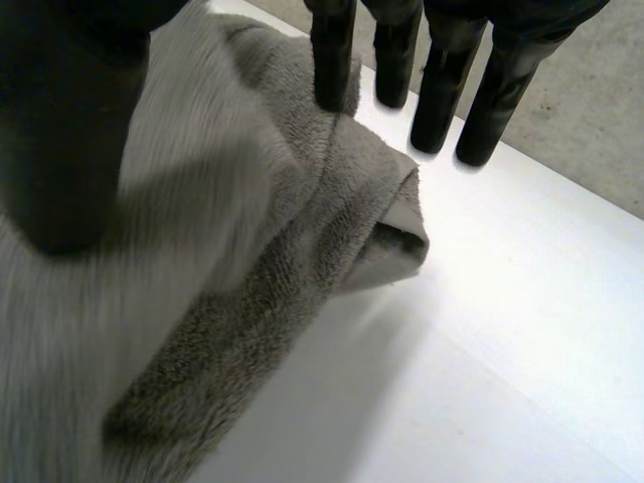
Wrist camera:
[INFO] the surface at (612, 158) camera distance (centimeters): 60.3
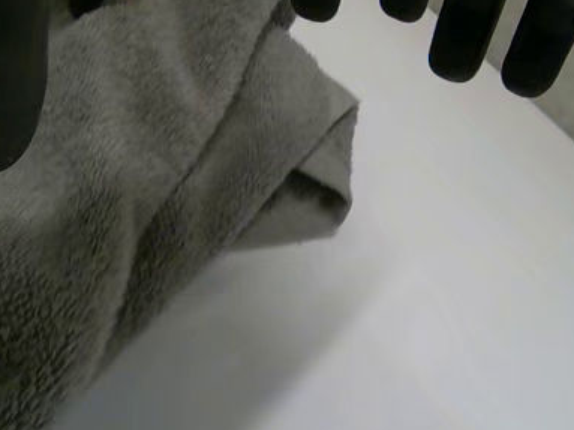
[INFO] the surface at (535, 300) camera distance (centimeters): 41.0
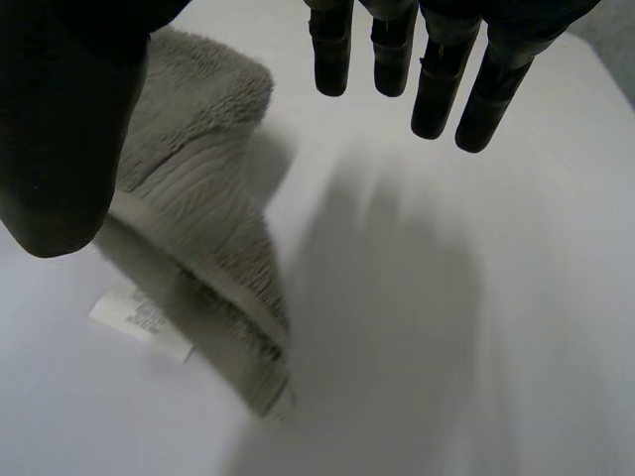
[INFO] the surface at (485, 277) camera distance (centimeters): 21.8
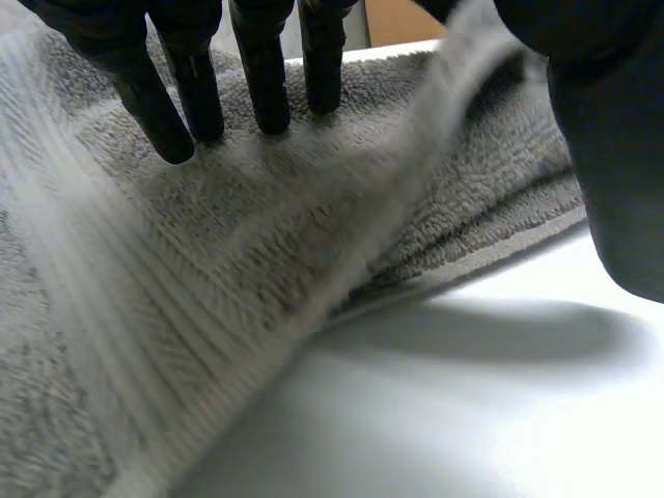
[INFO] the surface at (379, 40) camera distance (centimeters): 127.2
